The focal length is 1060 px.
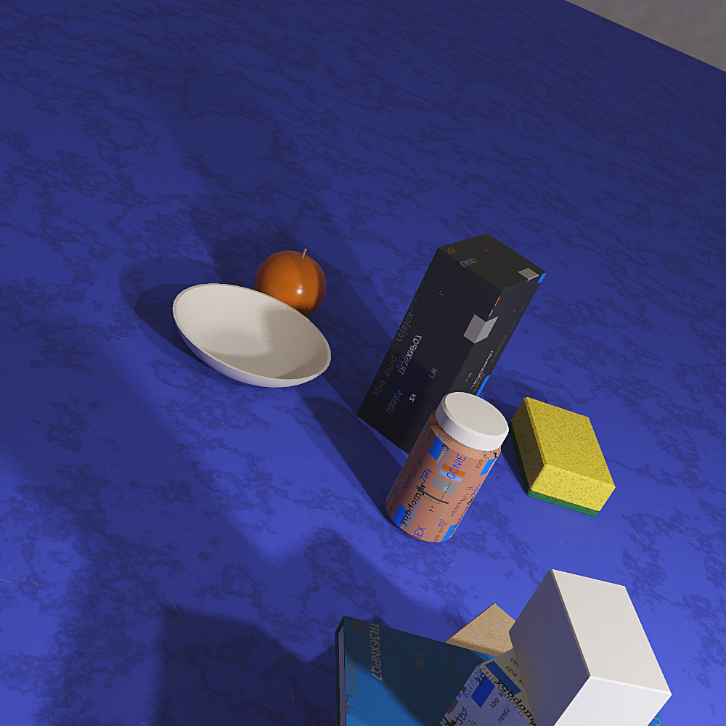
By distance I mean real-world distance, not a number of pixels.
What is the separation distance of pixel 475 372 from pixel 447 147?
2.902 feet

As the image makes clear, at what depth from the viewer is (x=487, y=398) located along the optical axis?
107.3 cm

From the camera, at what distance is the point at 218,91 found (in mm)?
1518

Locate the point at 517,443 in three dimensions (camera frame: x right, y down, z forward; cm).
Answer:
(14.7, 7.6, 101.0)

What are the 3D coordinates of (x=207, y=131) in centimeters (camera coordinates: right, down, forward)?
(-20.1, -29.9, 137.4)

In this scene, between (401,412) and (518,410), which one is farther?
(518,410)

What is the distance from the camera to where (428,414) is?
90.8cm

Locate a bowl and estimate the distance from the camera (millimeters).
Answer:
(250,335), 984 millimeters

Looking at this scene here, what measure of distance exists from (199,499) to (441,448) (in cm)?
18.2

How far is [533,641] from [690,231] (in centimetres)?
148.4

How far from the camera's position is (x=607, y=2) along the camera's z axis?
373.2cm

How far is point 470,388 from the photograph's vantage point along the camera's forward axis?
0.942 m

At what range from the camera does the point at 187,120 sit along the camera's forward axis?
54.35 inches

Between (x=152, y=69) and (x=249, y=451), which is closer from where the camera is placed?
(x=249, y=451)

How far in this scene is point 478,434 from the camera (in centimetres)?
78.0

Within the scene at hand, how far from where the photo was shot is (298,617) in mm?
713

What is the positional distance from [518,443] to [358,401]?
0.524 ft

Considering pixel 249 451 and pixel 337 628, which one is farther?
pixel 249 451
